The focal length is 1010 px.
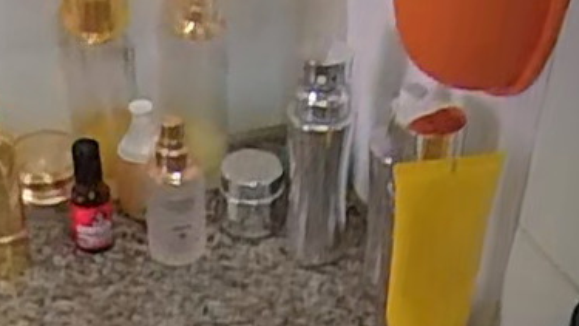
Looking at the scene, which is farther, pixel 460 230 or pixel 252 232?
pixel 252 232

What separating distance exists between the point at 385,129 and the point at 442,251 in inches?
4.45

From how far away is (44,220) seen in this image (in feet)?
2.445

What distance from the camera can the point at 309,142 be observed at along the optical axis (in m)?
0.826

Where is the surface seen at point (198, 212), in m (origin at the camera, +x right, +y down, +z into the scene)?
(-0.063, 0.034, 0.700)

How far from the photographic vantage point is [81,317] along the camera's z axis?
0.682 meters

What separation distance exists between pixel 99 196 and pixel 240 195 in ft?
0.342

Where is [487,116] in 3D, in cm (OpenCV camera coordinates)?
(11.5, -2.7, 60.2)

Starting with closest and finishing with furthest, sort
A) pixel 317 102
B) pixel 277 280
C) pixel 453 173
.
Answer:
pixel 453 173
pixel 317 102
pixel 277 280

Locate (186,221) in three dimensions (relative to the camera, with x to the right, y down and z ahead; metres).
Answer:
(-0.072, 0.041, 0.705)

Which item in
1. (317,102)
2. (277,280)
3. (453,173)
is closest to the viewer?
(453,173)

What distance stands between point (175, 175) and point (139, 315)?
99 millimetres

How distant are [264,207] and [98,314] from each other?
0.150 metres

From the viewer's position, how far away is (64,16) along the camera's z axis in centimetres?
72.0

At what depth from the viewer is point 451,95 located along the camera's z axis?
0.604 meters

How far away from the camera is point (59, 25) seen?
0.725m

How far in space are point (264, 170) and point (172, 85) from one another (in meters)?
0.111

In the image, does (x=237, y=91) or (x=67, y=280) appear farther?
(x=237, y=91)

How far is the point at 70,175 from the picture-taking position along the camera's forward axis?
0.747m

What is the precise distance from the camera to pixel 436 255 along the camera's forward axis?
59.3 centimetres

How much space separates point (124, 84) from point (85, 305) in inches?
6.25

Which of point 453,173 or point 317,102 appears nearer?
point 453,173

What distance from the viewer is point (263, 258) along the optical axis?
745 mm
